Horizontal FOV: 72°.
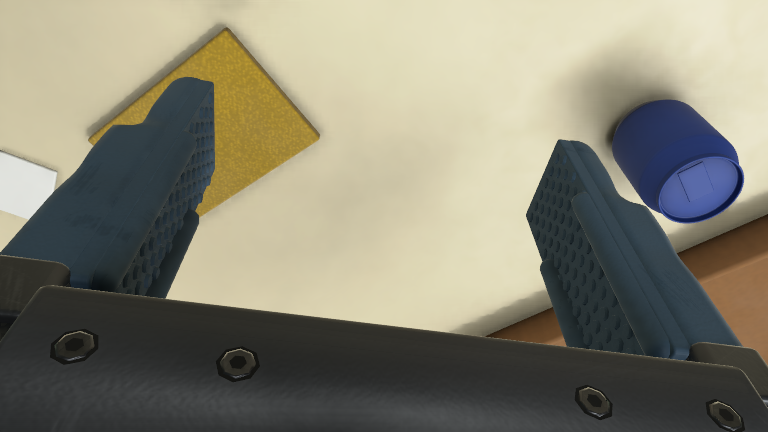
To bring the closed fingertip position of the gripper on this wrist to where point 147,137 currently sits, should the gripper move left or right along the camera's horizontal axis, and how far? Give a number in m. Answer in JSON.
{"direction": "left", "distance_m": 0.049}

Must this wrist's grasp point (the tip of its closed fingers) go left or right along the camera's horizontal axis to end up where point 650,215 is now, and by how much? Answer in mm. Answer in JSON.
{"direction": "right", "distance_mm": 62}

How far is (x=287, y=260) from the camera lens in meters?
0.431

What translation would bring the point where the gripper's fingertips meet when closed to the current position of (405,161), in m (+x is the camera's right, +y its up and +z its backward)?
(0.015, 0.021, -0.223)

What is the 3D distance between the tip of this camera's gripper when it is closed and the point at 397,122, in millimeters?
210

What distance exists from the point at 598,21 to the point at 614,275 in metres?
0.260

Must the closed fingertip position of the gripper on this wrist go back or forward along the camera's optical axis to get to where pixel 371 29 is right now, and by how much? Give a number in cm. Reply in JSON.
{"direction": "forward", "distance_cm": 16.7}

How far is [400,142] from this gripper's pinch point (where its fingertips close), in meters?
0.216

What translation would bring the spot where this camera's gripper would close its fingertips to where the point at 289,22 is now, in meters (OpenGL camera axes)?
(-0.057, 0.098, -0.164)

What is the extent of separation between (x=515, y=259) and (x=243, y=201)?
22.0 cm

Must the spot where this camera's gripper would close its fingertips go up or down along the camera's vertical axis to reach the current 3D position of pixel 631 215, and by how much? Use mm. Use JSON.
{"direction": "down", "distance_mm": 18}

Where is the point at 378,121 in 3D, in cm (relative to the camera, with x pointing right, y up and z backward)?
(-0.4, 6.4, -35.6)

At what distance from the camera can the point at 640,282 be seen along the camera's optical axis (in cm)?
10.3

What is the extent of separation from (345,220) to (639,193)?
8.05 inches

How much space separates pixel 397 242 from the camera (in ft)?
1.378

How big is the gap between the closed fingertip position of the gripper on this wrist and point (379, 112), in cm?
20.6

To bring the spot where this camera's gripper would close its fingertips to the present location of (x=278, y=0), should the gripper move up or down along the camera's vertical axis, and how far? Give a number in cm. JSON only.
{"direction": "up", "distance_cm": 10.8}

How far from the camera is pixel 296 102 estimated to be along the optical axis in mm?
348

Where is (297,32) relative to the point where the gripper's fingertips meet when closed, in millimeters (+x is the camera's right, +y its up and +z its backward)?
(-52, 93, -168)

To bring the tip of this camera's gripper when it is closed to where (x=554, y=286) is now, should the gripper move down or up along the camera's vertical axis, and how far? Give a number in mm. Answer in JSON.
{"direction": "down", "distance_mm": 36}
